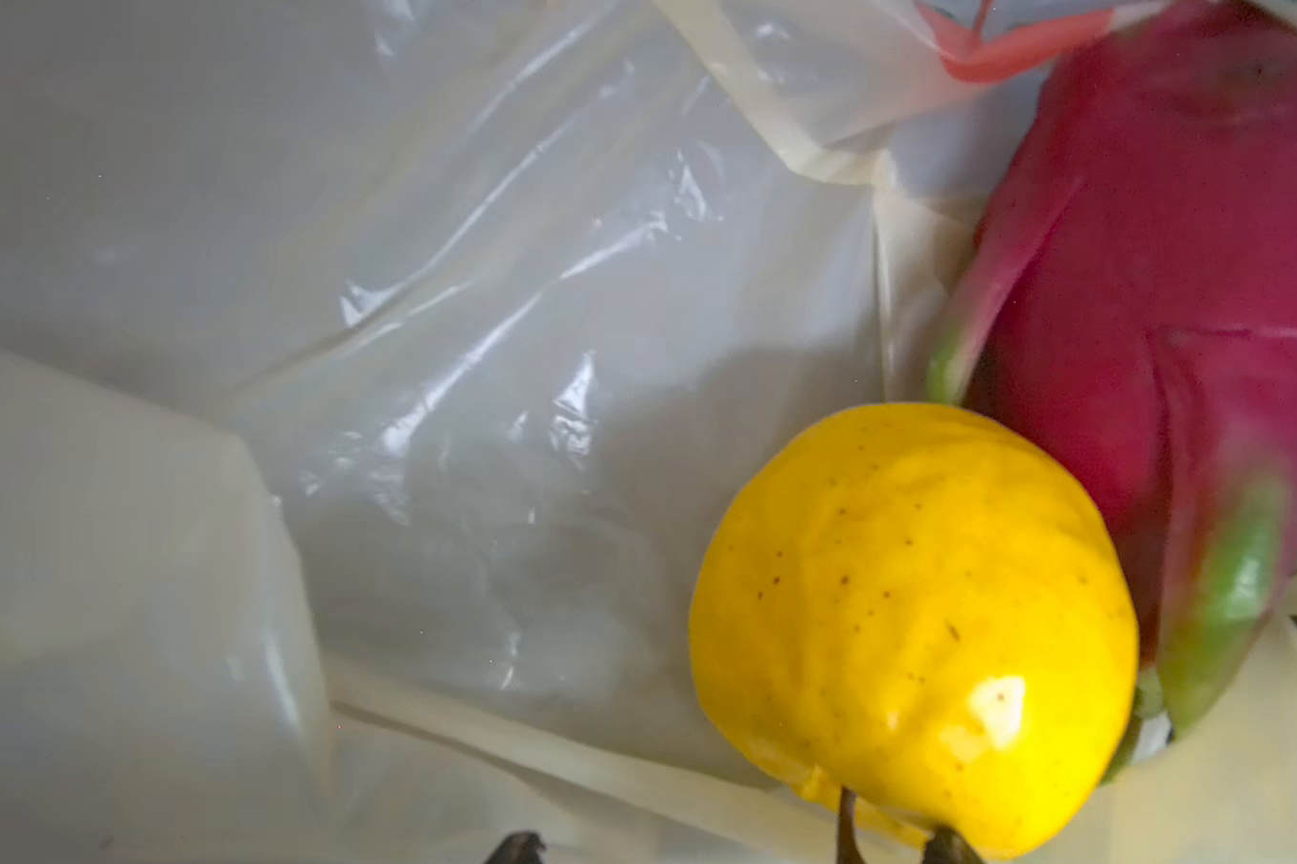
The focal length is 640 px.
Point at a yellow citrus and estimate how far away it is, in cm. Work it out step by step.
Location: (914, 626)
Edge pixels: (718, 531), (1131, 713)
Size in the image = √((1131 − 718)² + (713 − 531)²) = 451 px
Actual size ≈ 7.1 cm
Distance from the camera = focal length × actual size ÷ size in the image = 640 × 7.1 ÷ 451 = 10.1 cm
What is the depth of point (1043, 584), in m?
0.096
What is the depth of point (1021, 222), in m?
0.124
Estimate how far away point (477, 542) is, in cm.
13.3
